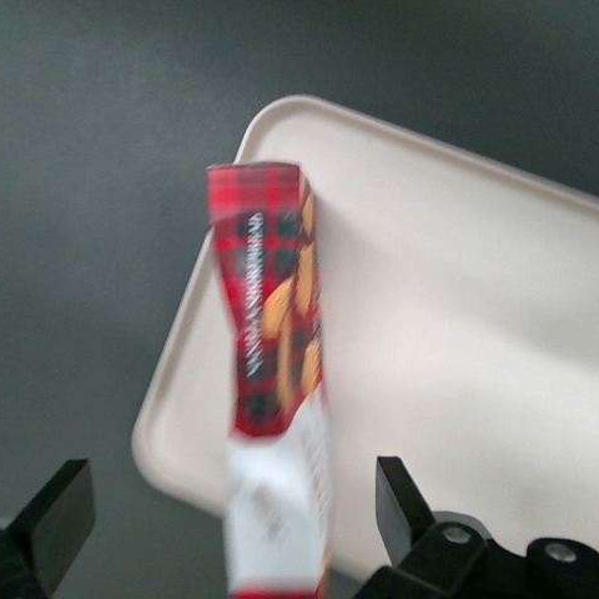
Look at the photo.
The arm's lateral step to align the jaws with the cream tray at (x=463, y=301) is 5 in right.
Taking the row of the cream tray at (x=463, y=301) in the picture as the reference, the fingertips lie below it.
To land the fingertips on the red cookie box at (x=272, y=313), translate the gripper 1 in right, 2 in up and 2 in forward.
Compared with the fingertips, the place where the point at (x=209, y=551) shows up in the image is lower.
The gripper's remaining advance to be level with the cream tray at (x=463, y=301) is 6 in.
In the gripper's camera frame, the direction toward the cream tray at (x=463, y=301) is up.
